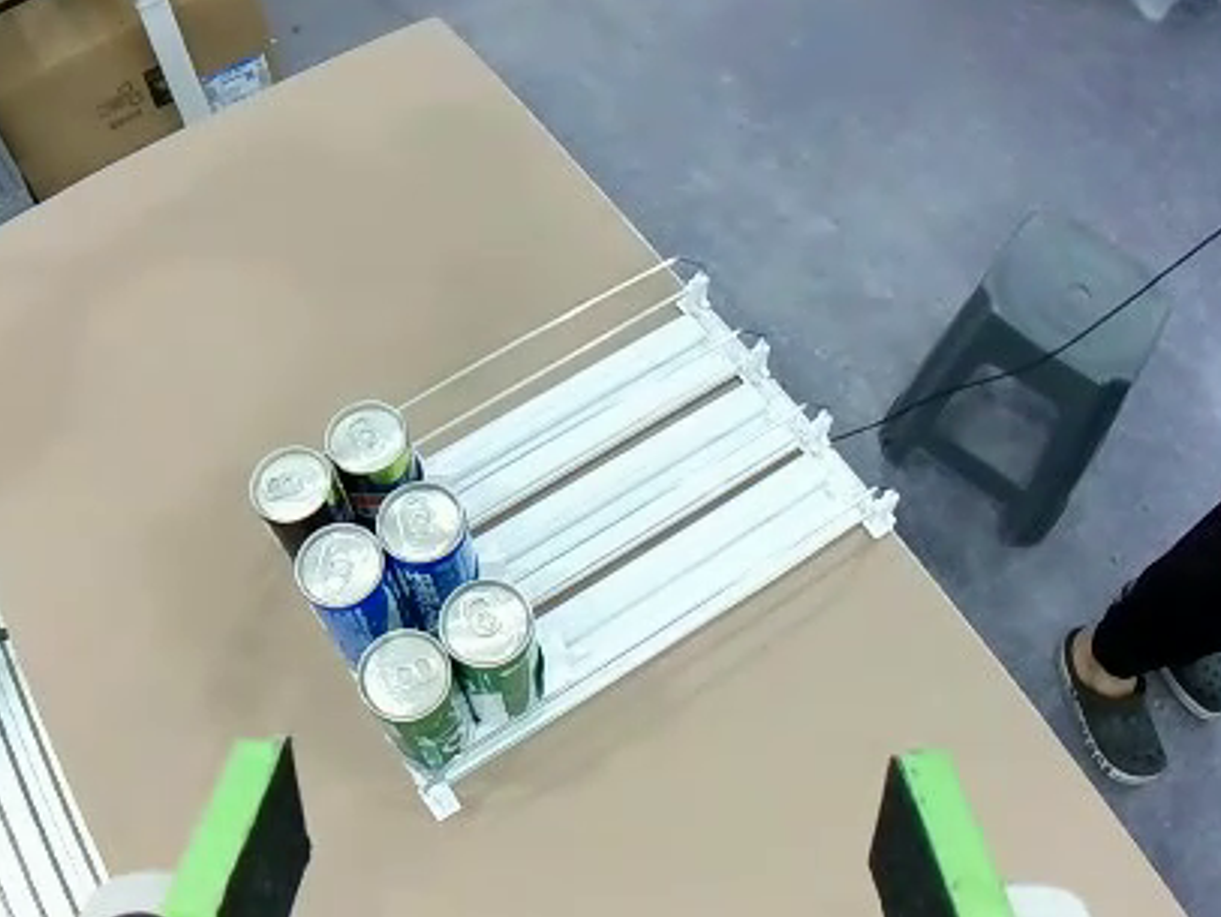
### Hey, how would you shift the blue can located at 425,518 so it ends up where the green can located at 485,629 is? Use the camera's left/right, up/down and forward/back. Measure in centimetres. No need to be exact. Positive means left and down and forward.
-4, 6, -3

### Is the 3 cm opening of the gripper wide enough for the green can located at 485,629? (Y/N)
N

